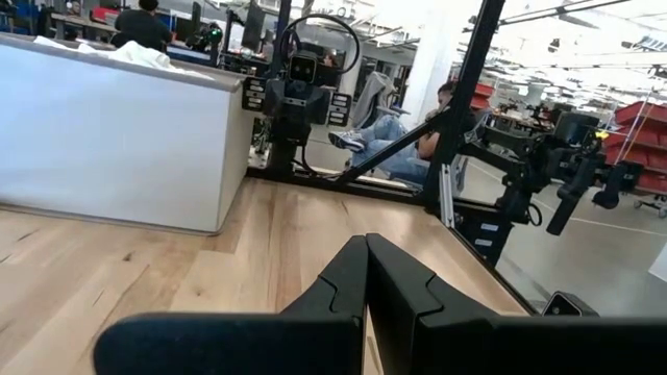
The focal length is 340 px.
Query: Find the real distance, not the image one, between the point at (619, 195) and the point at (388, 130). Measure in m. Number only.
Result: 1.99
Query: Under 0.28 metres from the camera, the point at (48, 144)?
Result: Nope.
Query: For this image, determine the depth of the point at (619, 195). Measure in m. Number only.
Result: 0.64
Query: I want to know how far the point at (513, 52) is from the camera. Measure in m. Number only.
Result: 4.51
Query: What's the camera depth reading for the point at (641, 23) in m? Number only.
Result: 3.89
